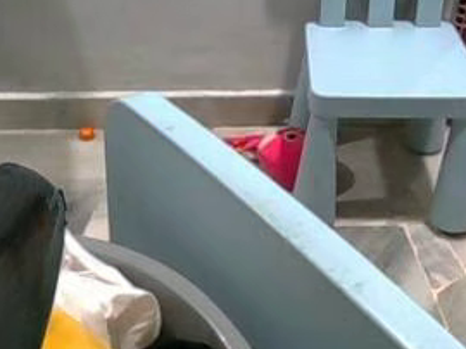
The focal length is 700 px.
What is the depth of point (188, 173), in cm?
44.8
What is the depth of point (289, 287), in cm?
39.0
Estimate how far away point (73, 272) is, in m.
0.40
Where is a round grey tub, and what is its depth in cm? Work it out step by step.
Position in the image: (190, 317)
Endpoints: (173, 334), (209, 299)
Span in pixels = sqrt((209 - 173)^2 + (334 - 299)^2) = 50 px
True span ≈ 3.1 cm
Distance from the camera = focal length * true span / span in pixels = 700 * 3.1 / 50 = 43.4 cm
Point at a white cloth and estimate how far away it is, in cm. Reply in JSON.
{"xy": [95, 294], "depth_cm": 37.6}
